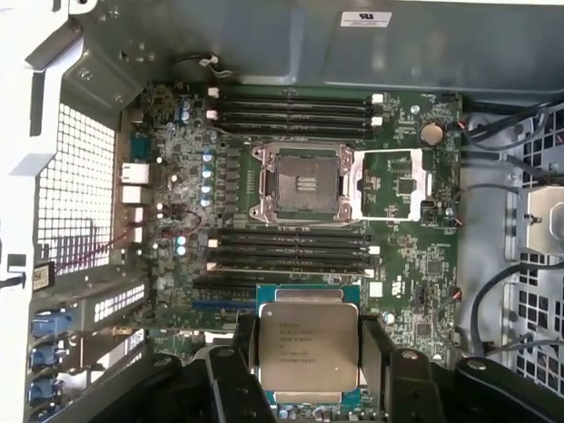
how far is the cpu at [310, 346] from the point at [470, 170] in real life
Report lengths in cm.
Approximately 28.0cm
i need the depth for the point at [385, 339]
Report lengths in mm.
Approximately 132mm
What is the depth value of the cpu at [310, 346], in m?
Approximately 0.154m
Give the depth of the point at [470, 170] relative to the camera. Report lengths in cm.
Approximately 35.0cm
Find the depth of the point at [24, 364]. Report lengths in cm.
Approximately 18.2cm
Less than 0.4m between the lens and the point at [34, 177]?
Yes
